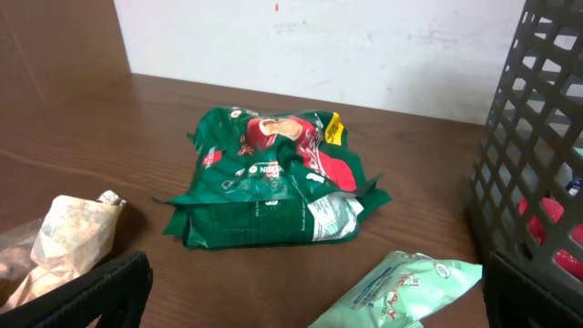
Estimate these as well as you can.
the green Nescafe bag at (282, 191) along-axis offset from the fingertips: 16.6 centimetres
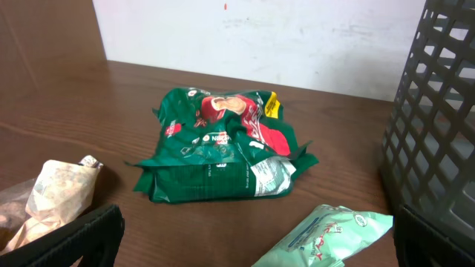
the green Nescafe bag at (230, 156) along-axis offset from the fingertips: 16.6 centimetres
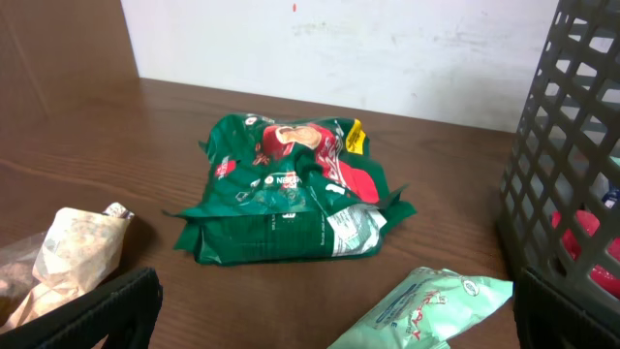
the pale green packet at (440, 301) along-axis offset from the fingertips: 8.4 centimetres
